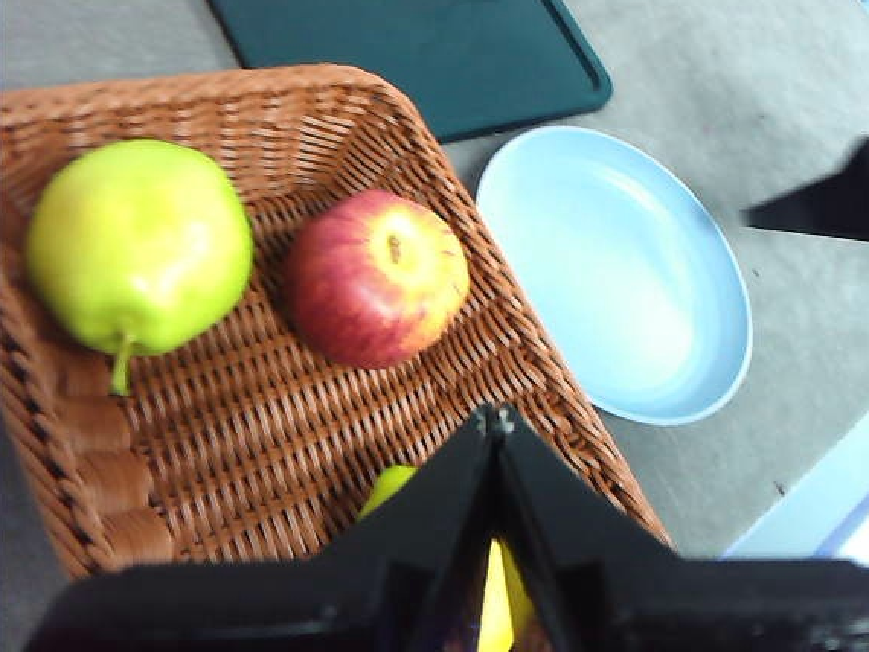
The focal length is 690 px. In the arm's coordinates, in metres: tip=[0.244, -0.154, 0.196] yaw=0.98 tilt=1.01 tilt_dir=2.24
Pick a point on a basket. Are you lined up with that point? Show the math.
Basket: at (247, 445)
Going straight down, the gripper lands at: (287, 589)
Error right in the picture ~ -0.027 m
Error up in the picture ~ 0.051 m
Picture right, in the arm's axes = (cos(yaw), sin(yaw)) = (cos(0.98), sin(0.98)) = (0.557, 0.830)
Picture up, in the arm's axes = (-sin(yaw), cos(yaw)) = (-0.830, 0.557)
Move = error right * picture right + error up * picture up = -0.027 * (0.557, 0.830) + 0.051 * (-0.830, 0.557) = (-0.057, 0.006) m
Target = tip + move = (0.244, -0.154) + (-0.057, 0.006) = (0.187, -0.148) m
Distance to move = sqrt((-0.057)**2 + 0.006**2) = 0.057 m
Lined up (within 0.02 m)? 0.057 >= 0.02, so no
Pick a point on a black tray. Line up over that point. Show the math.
Black tray: at (458, 19)
Going straight down, the gripper lands at: (287, 589)
Error right in the picture ~ 0.055 m
Error up in the picture ~ 0.370 m
Picture right, in the arm's axes = (cos(yaw), sin(yaw)) = (cos(0.98), sin(0.98)) = (0.557, 0.830)
Picture up, in the arm's axes = (-sin(yaw), cos(yaw)) = (-0.830, 0.557)
Move = error right * picture right + error up * picture up = 0.055 * (0.557, 0.830) + 0.370 * (-0.830, 0.557) = (-0.276, 0.252) m
Target = tip + move = (0.244, -0.154) + (-0.276, 0.252) = (-0.032, 0.098) m
Distance to move = sqrt((-0.276)**2 + 0.252**2) = 0.374 m
Lined up to begin with (within 0.02 m)? 0.374 >= 0.02, so no
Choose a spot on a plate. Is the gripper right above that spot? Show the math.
Plate: at (624, 264)
Going straight down, the gripper lands at: (287, 589)
Error right in the picture ~ 0.184 m
Error up in the picture ~ 0.212 m
Picture right, in the arm's axes = (cos(yaw), sin(yaw)) = (cos(0.98), sin(0.98)) = (0.557, 0.830)
Picture up, in the arm's axes = (-sin(yaw), cos(yaw)) = (-0.830, 0.557)
Move = error right * picture right + error up * picture up = 0.184 * (0.557, 0.830) + 0.212 * (-0.830, 0.557) = (-0.073, 0.271) m
Target = tip + move = (0.244, -0.154) + (-0.073, 0.271) = (0.171, 0.117) m
Distance to move = sqrt((-0.073)**2 + 0.271**2) = 0.281 m
Lined up (within 0.02 m)? 0.281 >= 0.02, so no
